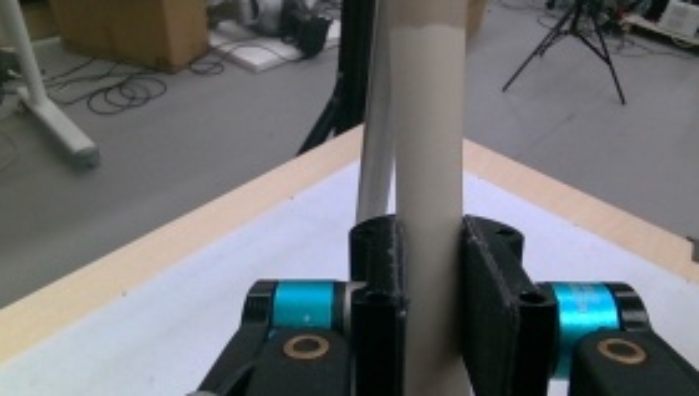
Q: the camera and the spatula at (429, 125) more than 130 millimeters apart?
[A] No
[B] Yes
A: A
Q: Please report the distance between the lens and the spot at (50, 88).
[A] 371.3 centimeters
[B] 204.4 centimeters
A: B
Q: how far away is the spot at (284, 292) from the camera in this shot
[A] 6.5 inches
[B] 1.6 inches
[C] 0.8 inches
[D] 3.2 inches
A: D
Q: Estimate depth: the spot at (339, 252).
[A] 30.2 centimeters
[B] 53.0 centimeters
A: B
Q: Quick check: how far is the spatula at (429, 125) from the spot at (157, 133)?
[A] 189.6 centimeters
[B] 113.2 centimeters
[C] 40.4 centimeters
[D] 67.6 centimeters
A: A
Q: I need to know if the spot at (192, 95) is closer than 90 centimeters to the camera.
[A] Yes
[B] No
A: B
